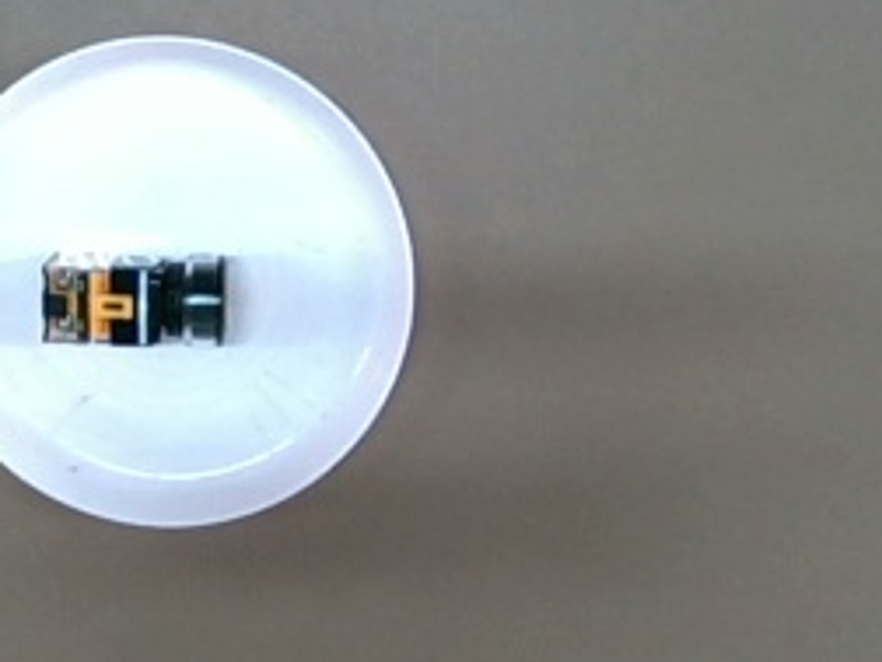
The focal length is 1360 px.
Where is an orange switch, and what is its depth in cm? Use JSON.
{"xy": [138, 302], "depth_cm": 48.8}
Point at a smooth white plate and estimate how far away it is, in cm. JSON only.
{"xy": [22, 443], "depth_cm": 52.8}
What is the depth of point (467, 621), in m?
0.545
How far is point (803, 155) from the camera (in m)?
0.512
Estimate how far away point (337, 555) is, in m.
0.540
